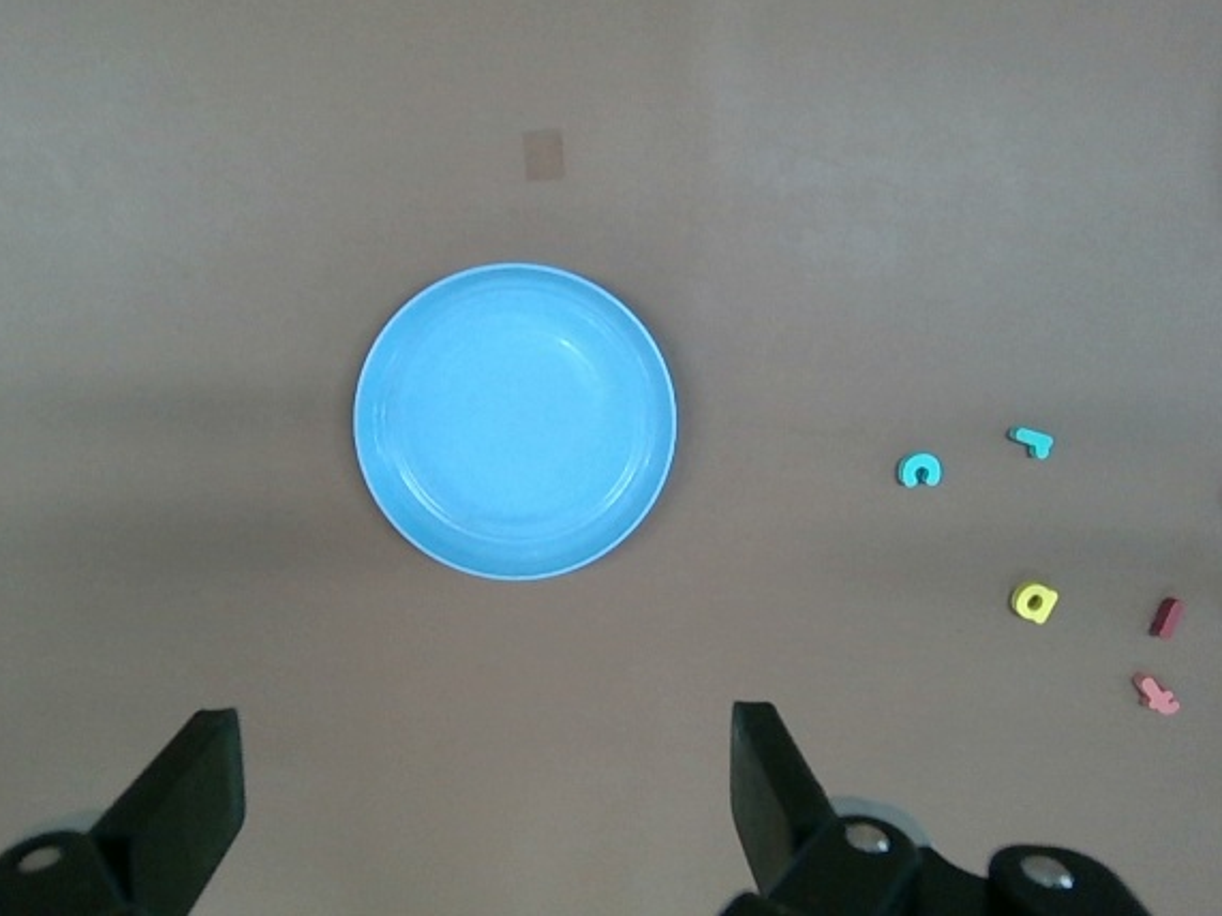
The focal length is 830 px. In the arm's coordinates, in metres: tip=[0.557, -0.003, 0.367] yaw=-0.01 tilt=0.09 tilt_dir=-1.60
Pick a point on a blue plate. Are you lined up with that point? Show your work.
Blue plate: at (518, 422)
Spot straight below the gripper: (528, 408)
Gap right in the picture ≈ -0.006 m
Gap up in the picture ≈ -0.009 m
Picture right, in the arm's axes = (cos(yaw), sin(yaw)) = (cos(-0.01), sin(-0.01)) = (1.000, -0.010)
Picture up, in the arm's axes = (-sin(yaw), cos(yaw)) = (0.010, 1.000)
Move = gap right · picture right + gap up · picture up = -0.006 · (1.000, -0.010) + (-0.009) · (0.010, 1.000) = (-0.006, -0.009) m
Target = tip + move = (0.557, -0.003) + (-0.006, -0.009) = (0.551, -0.012) m
Length of the move = √((-0.006)² + (-0.009)²) = 0.011 m
Lined up (within 0.02 m)? 0.011 < 0.02, so yes
